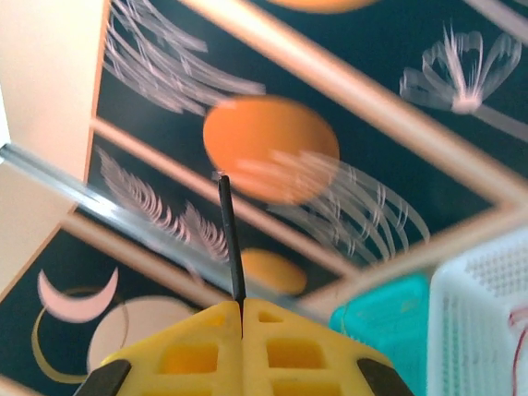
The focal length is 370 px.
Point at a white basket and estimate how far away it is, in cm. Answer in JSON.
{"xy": [475, 291], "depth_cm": 54.3}
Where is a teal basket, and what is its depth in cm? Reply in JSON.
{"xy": [385, 318], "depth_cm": 70.7}
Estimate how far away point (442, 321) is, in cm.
51.9
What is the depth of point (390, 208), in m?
0.59
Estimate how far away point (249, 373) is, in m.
0.06
